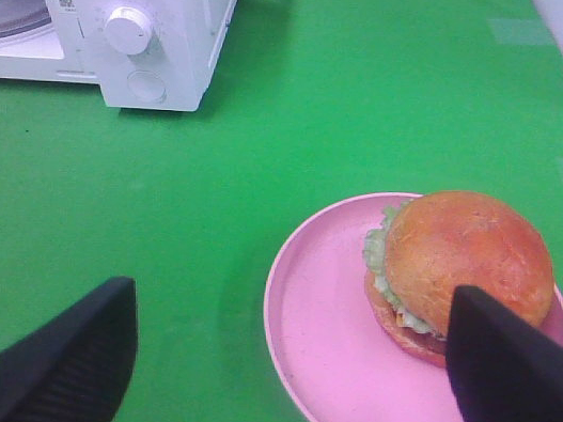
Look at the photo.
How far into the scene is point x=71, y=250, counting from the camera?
Approximately 423mm
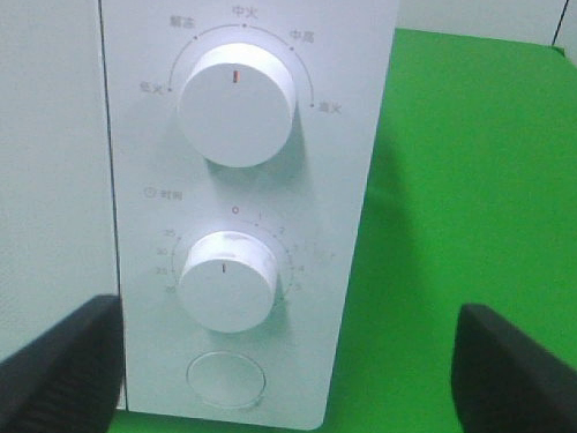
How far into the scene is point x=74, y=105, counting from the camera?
Approximately 195mm
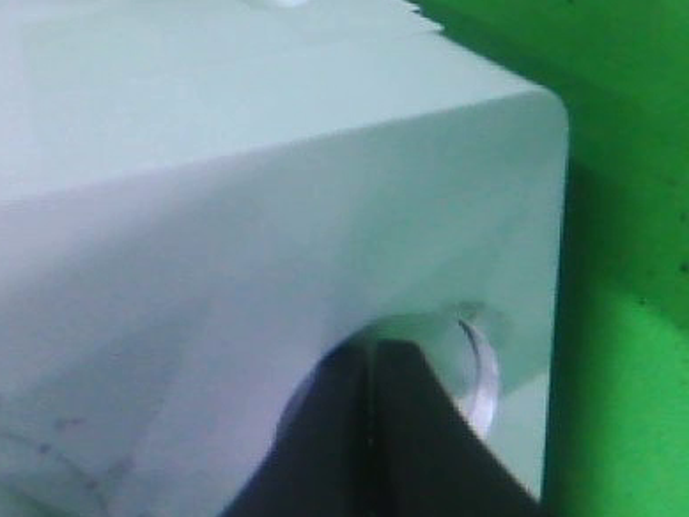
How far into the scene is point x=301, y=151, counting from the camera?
Approximately 102mm
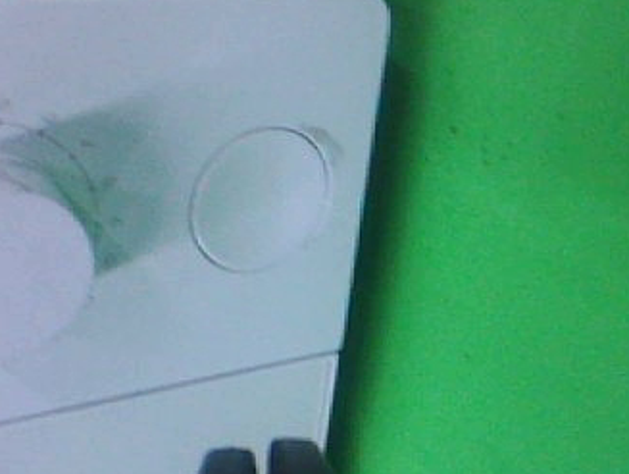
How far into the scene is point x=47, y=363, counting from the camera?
Approximately 207mm
